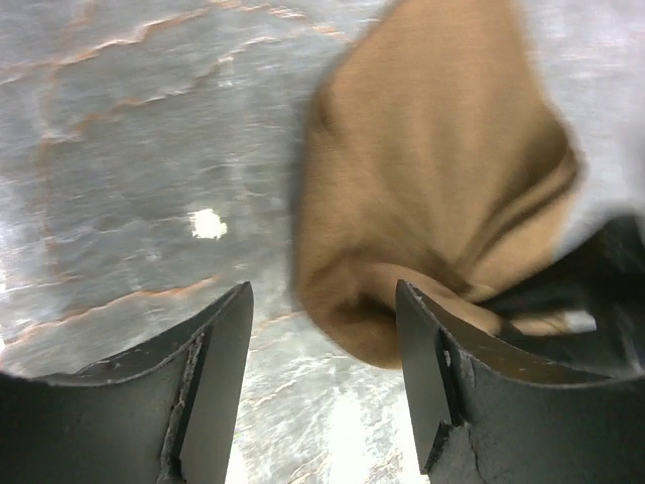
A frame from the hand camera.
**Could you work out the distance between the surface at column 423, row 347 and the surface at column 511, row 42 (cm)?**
From the surface at column 423, row 347 to the surface at column 511, row 42 it is 25.6 cm.

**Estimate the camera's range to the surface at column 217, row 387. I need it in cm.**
Looking through the camera, the surface at column 217, row 387 is about 10.3 cm away.

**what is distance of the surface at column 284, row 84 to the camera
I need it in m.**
In camera coordinates, the surface at column 284, row 84 has a depth of 0.178 m.

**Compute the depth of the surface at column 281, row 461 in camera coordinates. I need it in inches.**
The depth of the surface at column 281, row 461 is 8.0 in.

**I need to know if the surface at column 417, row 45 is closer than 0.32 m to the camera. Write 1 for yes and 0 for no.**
1

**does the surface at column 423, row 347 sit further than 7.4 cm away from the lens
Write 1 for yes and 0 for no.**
1

